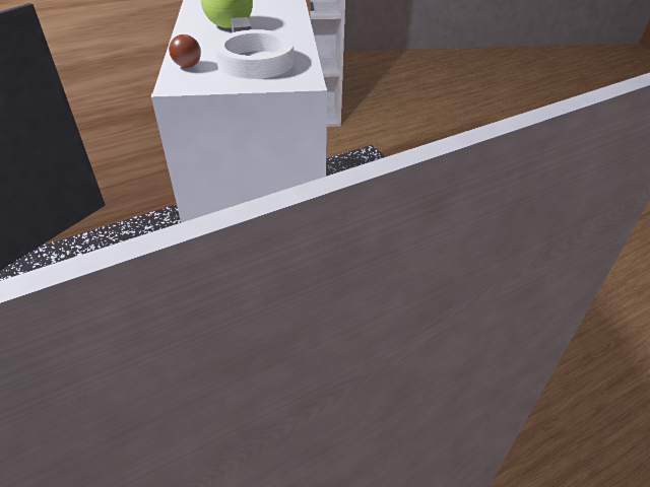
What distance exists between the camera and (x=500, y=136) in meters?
0.459

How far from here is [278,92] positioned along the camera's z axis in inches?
23.27

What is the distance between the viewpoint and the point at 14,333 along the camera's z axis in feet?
1.060

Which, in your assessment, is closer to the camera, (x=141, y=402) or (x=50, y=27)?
(x=141, y=402)

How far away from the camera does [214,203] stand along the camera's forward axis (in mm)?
689

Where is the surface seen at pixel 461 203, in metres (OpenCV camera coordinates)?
(0.134, -0.039, 0.493)

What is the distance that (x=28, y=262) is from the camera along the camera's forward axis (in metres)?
1.001

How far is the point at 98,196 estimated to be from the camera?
949 millimetres

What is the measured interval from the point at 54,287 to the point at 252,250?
0.446 ft

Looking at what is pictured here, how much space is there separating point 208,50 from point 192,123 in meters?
0.140

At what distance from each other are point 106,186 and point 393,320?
3.720ft

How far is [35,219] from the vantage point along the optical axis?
857 millimetres

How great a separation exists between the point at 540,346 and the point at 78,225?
1253 millimetres

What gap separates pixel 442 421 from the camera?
866 mm

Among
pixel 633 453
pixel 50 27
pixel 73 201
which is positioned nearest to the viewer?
pixel 73 201

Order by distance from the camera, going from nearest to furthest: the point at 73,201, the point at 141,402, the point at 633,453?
the point at 141,402 < the point at 73,201 < the point at 633,453

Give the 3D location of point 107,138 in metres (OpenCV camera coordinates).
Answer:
(-0.582, -0.281, 1.344)

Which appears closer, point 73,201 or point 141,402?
point 141,402

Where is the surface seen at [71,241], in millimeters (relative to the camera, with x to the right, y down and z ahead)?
(-527, -3, 1046)

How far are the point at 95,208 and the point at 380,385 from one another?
2.107ft

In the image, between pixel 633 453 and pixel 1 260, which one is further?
pixel 633 453

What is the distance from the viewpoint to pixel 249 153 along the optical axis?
642 mm

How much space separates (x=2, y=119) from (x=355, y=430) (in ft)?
2.261
